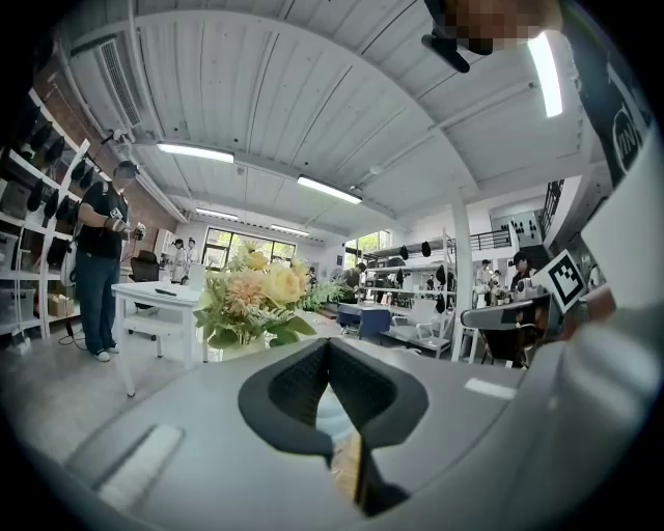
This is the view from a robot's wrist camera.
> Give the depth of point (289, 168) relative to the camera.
243.2 cm
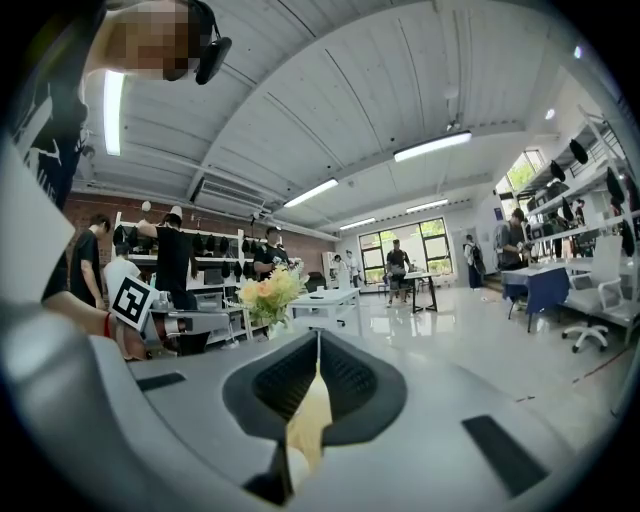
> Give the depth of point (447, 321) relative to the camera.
192.0 cm
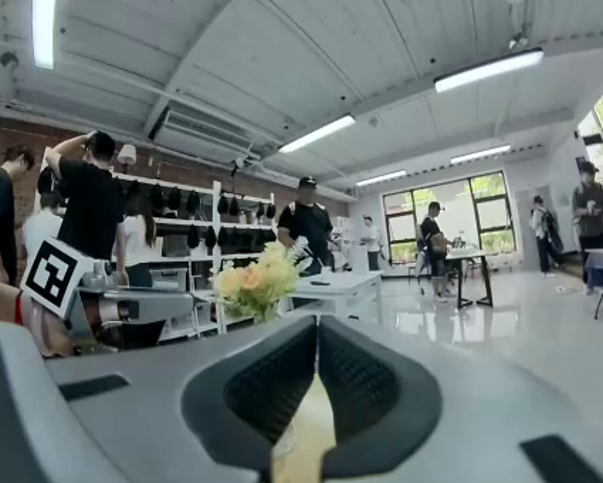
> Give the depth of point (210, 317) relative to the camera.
263.0 cm
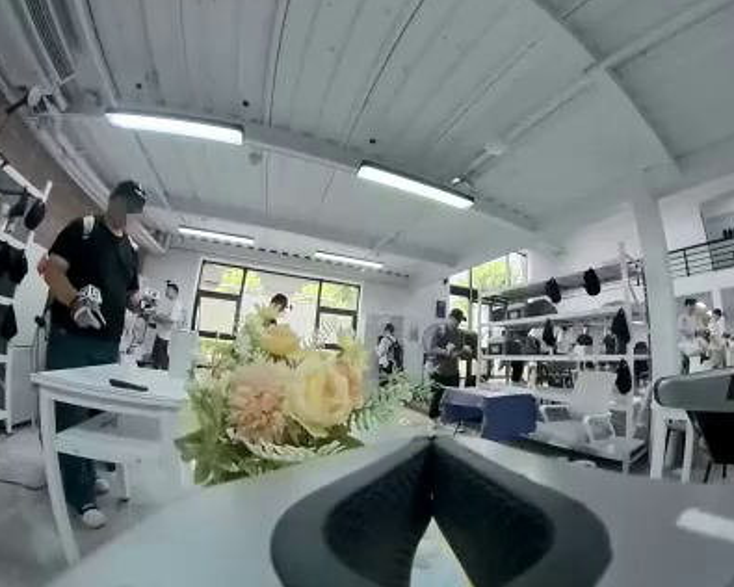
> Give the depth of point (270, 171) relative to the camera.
316.5 cm
